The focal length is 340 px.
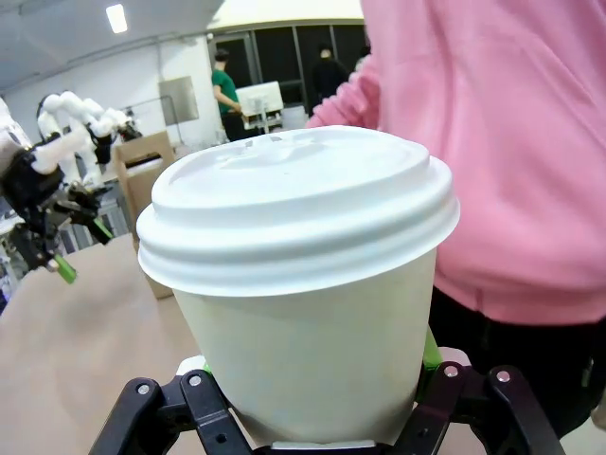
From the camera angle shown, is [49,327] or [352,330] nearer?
[352,330]

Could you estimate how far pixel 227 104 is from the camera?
395.8 centimetres

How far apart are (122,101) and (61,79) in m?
1.305

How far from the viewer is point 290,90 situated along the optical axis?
6059mm

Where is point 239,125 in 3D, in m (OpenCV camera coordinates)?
(-0.838, -1.432, 4.339)

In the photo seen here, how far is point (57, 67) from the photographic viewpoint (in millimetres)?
4335

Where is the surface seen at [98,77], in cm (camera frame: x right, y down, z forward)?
(-351.7, -271.4, 479.4)

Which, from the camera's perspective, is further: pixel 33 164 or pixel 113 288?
pixel 113 288

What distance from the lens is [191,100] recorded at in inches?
219.83

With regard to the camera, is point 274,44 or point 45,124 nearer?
point 45,124

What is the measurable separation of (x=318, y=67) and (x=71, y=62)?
422.9cm

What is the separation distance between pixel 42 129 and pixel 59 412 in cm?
196.5

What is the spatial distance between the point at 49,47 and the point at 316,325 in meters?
5.291

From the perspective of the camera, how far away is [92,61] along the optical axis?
183.11 inches

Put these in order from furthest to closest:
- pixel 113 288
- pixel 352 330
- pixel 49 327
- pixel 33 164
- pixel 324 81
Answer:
pixel 324 81 → pixel 113 288 → pixel 49 327 → pixel 33 164 → pixel 352 330

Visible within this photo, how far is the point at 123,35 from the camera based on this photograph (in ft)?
13.729

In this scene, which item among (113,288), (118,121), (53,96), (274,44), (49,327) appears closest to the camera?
(49,327)

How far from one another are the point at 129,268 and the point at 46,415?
0.352 metres

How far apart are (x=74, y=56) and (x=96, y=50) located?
39.6 centimetres

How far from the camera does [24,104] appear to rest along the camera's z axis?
4.272 m

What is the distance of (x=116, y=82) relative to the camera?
4967 mm

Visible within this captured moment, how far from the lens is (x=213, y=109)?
5776 mm

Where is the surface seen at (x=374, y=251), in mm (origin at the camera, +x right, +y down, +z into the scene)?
(13, 3, 62)
